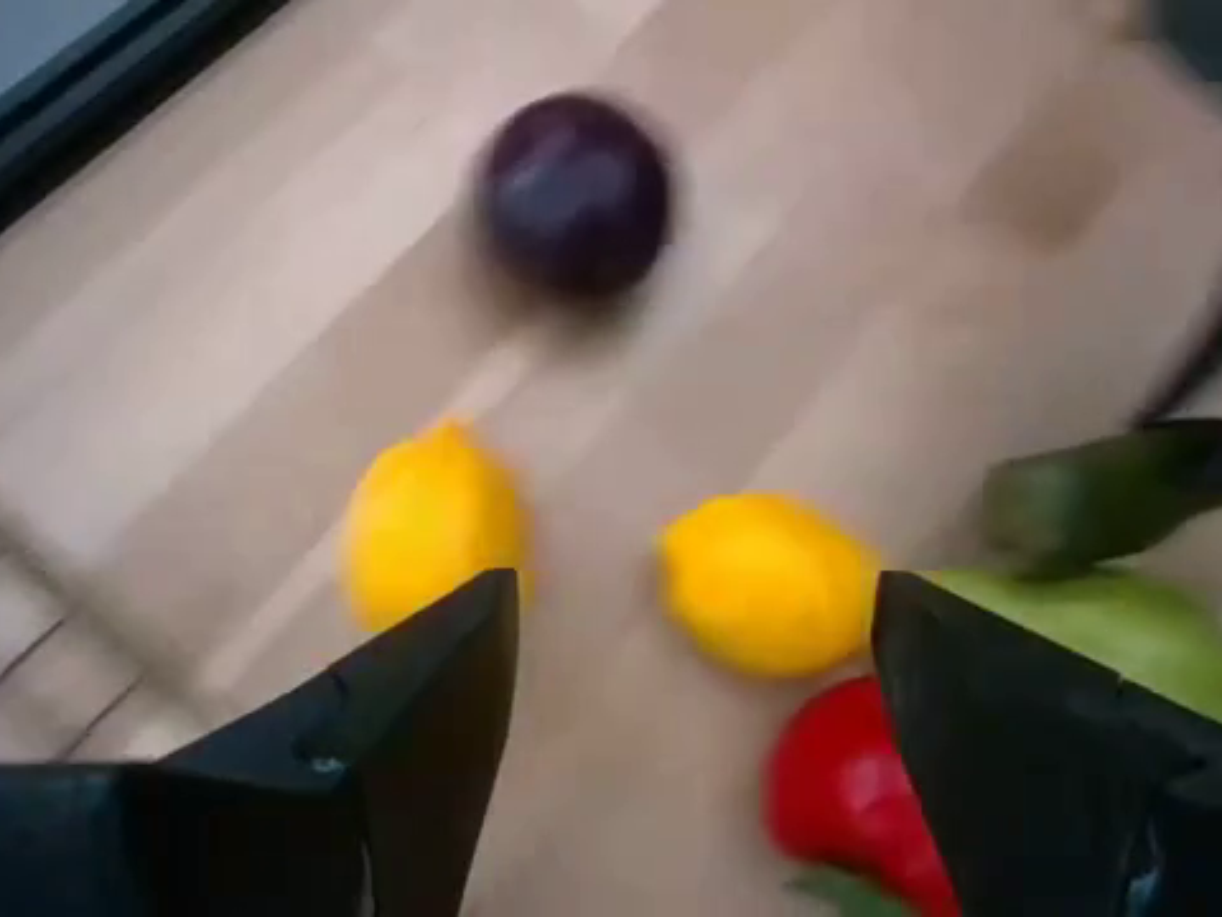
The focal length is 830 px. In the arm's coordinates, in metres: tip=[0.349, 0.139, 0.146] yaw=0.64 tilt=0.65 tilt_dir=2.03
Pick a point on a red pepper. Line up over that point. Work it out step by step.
Red pepper: at (851, 790)
Where the gripper would land: (592, 671)
Error right in the image ≈ 0.061 m
Error up in the image ≈ -0.033 m
Image right, in the arm's axes = (cos(yaw), sin(yaw)) = (cos(0.64), sin(0.64)) = (0.802, 0.597)
Image up, in the arm's axes = (-sin(yaw), cos(yaw)) = (-0.597, 0.802)
Move = error right × image right + error up × image up = 0.061 × (0.802, 0.597) + (-0.033) × (-0.597, 0.802) = (0.069, 0.010) m
New position = tip + move = (0.349, 0.139) + (0.069, 0.010) = (0.418, 0.149) m
Distance to move = √(0.069² + 0.010²) = 0.070 m
Lined up before the move (within 0.02 m)? 0.070 ≥ 0.02, so no
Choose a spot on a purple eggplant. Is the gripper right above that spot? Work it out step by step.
Purple eggplant: at (576, 189)
Where the gripper would land: (592, 671)
Error right in the image ≈ -0.010 m
Error up in the image ≈ 0.135 m
Image right, in the arm's axes = (cos(yaw), sin(yaw)) = (cos(0.64), sin(0.64)) = (0.802, 0.597)
Image up, in the arm's axes = (-sin(yaw), cos(yaw)) = (-0.597, 0.802)
Move = error right × image right + error up × image up = -0.010 × (0.802, 0.597) + 0.135 × (-0.597, 0.802) = (-0.089, 0.102) m
New position = tip + move = (0.349, 0.139) + (-0.089, 0.102) = (0.260, 0.241) m
Distance to move = √((-0.089)² + 0.102²) = 0.135 m
Lined up (within 0.02 m)? 0.135 ≥ 0.02, so no
